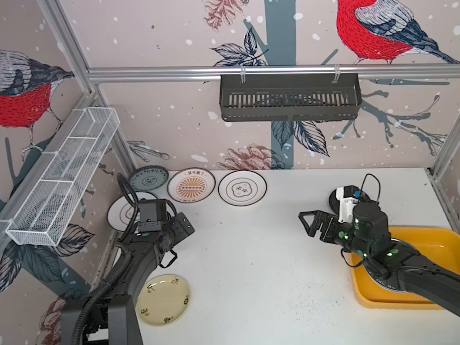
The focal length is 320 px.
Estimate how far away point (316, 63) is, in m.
0.955
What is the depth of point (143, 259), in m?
0.581
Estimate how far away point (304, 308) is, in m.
0.893
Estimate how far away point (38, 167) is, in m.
0.745
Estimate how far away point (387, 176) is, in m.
1.225
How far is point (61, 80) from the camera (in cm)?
87.0
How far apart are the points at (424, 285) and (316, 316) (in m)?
0.390
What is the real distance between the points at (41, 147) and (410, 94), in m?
1.078
